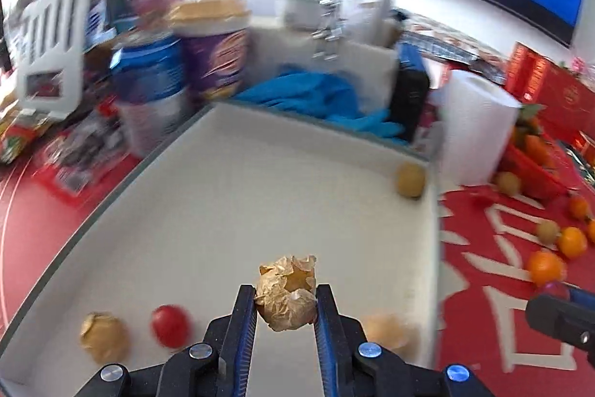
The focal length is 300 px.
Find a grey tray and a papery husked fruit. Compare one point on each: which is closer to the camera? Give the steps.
Grey tray: at (214, 200), depth ≈ 21.9 cm
Papery husked fruit: at (286, 294), depth ≈ 10.6 cm
Compare the depths: 10.6 < 21.9
Answer: papery husked fruit
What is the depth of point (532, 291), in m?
0.181
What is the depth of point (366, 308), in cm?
17.0
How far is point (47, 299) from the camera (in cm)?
12.8
